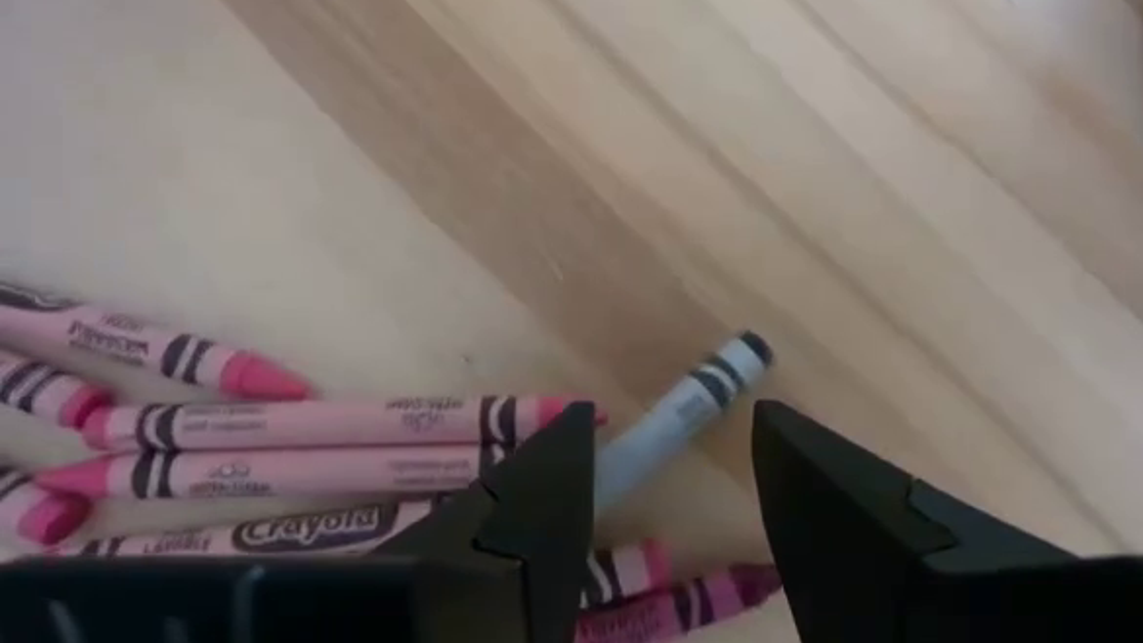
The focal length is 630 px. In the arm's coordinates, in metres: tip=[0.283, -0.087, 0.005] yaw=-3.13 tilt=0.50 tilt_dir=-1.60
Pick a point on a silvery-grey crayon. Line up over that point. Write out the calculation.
Silvery-grey crayon: pixel (684, 405)
Spot straight below the gripper: (674, 421)
Gap right in the picture ≈ 0.002 m
Gap up in the picture ≈ 0.003 m
Picture right, in the arm's axes = (cos(yaw), sin(yaw)) = (cos(-3.13), sin(-3.13)) = (-1.000, -0.012)
Picture up, in the arm's axes = (-sin(yaw), cos(yaw)) = (0.012, -1.000)
Move = gap right · picture right + gap up · picture up = 0.002 · (-1.000, -0.012) + 0.003 · (0.012, -1.000) = (-0.002, -0.003) m
Target = tip + move = (0.283, -0.087) + (-0.002, -0.003) = (0.281, -0.090) m
Length of the move = √((-0.002)² + (-0.003)²) = 0.004 m
Lined up already (within 0.02 m)? 0.004 < 0.02, so yes
